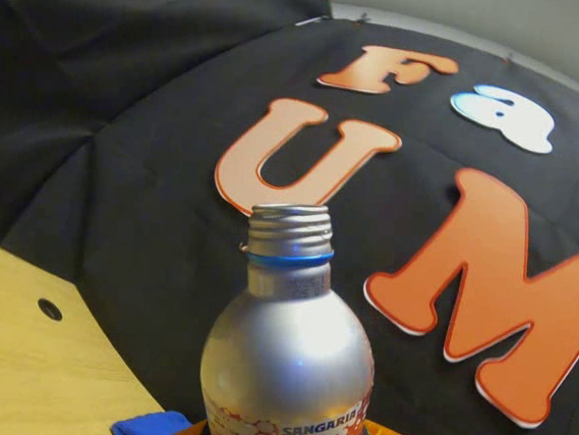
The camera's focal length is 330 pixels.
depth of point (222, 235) 50.0 cm.
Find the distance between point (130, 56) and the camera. 63.1 cm.
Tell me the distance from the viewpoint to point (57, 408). 21.0 cm.
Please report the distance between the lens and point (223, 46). 79.5 cm.
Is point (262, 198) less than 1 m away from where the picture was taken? Yes.
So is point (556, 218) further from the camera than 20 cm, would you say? Yes.
